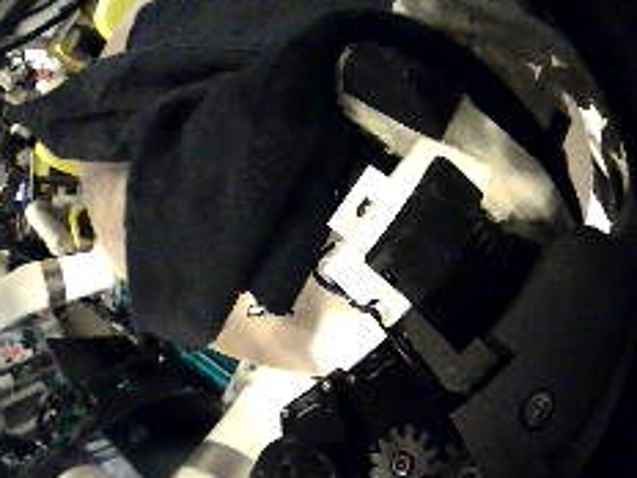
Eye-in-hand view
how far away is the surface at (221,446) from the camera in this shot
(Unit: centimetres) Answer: 13.9
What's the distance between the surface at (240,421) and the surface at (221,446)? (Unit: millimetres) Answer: 41
